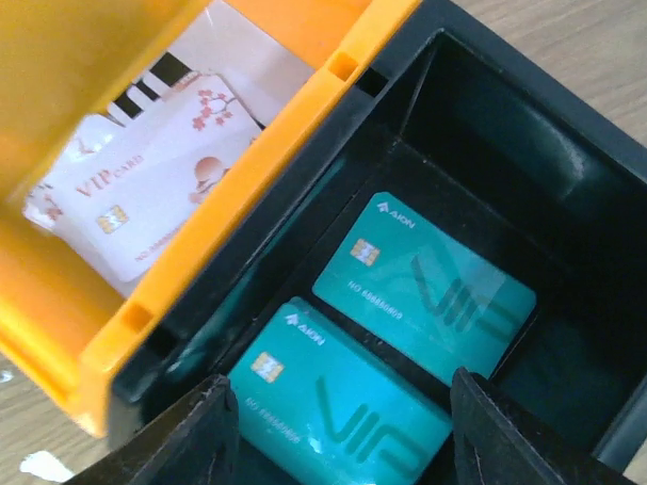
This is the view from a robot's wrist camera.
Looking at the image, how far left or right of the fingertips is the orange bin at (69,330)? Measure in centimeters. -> Left 9.9 centimeters.
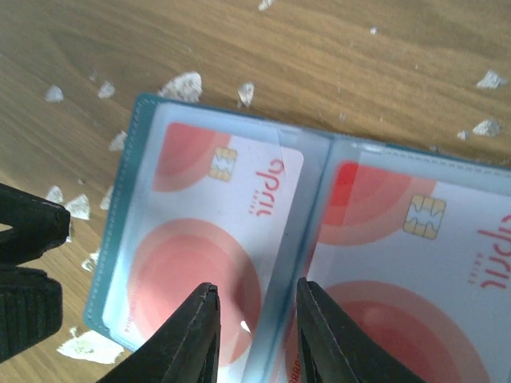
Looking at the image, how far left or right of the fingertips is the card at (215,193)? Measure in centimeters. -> Left 1.5 centimeters.
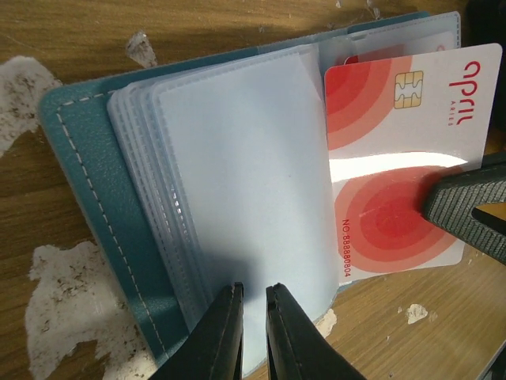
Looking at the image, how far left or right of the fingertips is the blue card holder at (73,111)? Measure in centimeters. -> Left 3.9 centimeters.
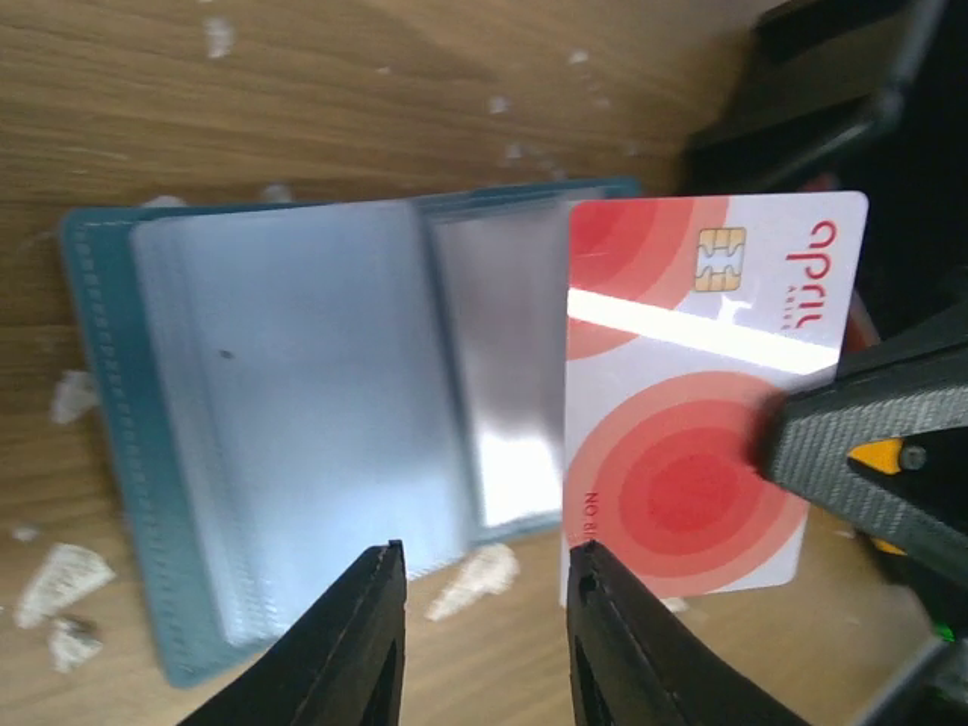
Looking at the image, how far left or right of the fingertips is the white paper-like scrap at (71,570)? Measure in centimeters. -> Left 8.6 centimeters.
